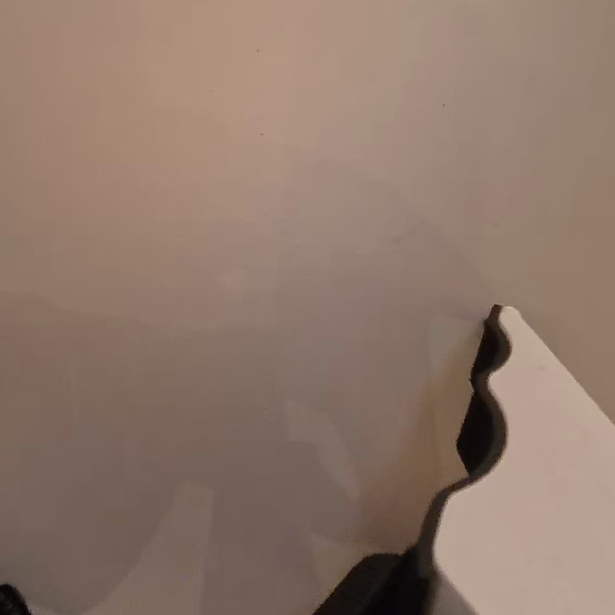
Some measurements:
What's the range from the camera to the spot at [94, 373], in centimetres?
13.4 cm
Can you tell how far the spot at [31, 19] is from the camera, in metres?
0.153 m
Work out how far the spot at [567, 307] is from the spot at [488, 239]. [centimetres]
2.5 cm
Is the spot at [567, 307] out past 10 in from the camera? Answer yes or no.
no
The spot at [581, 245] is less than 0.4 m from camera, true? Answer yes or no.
yes
